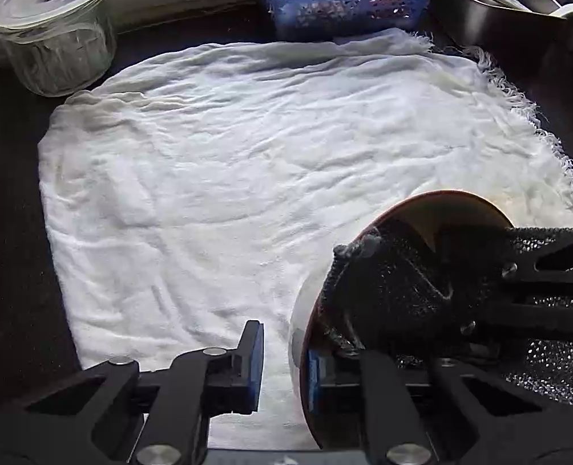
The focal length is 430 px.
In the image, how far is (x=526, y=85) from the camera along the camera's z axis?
329mm

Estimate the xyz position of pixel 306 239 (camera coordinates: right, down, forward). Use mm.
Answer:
(11, 4, 239)

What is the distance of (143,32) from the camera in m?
0.349

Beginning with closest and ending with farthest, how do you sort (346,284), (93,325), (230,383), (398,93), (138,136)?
(230,383)
(346,284)
(93,325)
(138,136)
(398,93)

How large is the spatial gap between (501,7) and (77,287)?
0.399m

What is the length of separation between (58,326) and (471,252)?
0.207 m

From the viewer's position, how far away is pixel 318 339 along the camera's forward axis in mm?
123

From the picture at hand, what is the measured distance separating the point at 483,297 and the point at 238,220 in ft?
0.466

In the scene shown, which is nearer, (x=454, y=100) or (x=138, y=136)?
(x=138, y=136)

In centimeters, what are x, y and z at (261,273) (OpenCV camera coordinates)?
(-1.3, 2.2, 22.7)

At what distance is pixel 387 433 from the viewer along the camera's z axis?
0.218 feet

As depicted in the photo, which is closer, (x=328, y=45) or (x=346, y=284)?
(x=346, y=284)

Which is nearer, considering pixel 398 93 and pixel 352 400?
pixel 352 400

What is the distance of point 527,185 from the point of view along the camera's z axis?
0.871ft

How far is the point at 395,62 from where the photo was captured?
32.2cm

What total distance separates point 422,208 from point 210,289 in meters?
0.120

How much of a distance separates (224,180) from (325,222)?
6.7 cm

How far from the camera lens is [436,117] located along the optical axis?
0.967 feet

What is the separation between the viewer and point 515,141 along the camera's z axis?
0.288 meters

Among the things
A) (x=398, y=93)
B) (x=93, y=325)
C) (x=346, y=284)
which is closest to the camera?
(x=346, y=284)

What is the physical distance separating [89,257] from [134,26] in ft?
0.808

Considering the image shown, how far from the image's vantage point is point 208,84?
0.307 m

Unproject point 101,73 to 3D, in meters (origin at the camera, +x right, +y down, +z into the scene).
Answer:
(-0.151, -0.129, 0.307)
